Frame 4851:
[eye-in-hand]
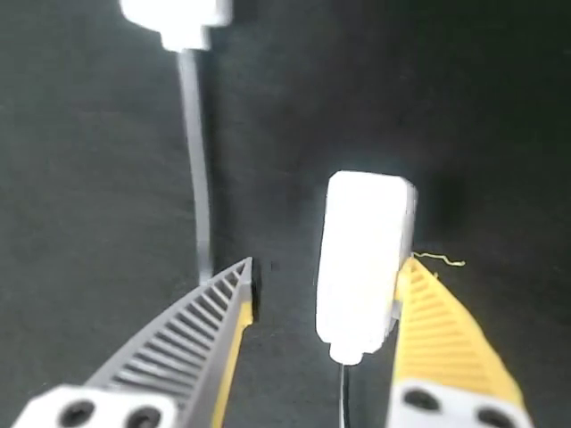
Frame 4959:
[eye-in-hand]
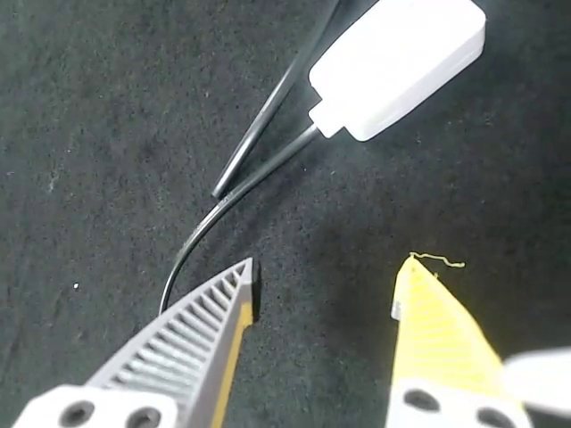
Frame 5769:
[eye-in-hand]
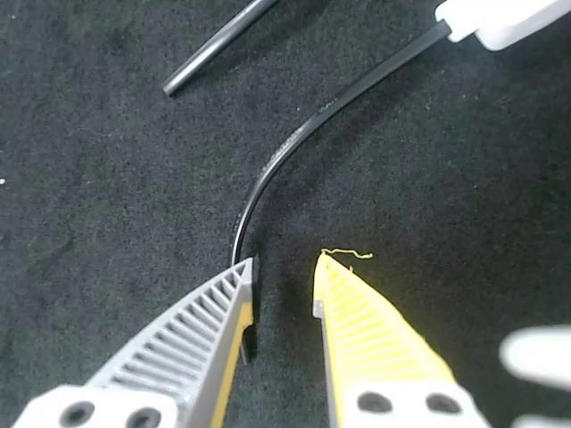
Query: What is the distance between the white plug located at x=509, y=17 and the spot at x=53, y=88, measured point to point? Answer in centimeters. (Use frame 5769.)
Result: 15.5 cm
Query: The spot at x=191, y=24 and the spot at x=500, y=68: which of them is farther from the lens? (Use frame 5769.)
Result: the spot at x=191, y=24
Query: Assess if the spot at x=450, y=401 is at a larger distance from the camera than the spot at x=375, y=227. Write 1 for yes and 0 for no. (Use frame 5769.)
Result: 0
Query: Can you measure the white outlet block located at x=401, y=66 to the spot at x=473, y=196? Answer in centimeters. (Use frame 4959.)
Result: 4.6 cm
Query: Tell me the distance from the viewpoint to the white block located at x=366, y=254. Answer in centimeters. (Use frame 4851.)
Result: 11.9 cm
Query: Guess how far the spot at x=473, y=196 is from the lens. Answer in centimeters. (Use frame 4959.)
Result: 12.7 cm
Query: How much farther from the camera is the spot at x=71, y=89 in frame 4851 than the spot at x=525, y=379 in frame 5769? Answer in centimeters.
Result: 3.7 cm
